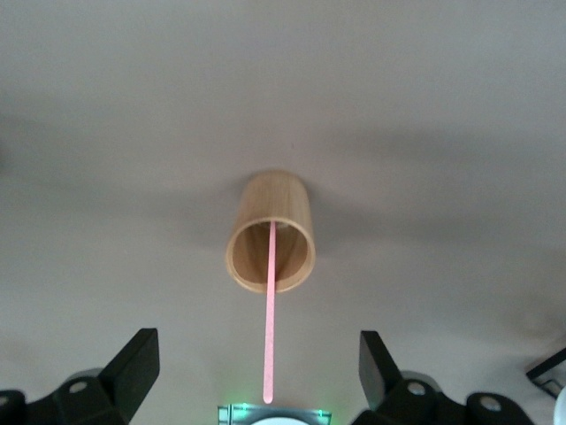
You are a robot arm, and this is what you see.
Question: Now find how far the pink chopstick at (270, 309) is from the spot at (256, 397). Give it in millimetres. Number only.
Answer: 343

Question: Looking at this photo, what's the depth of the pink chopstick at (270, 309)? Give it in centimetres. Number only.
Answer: 31.4

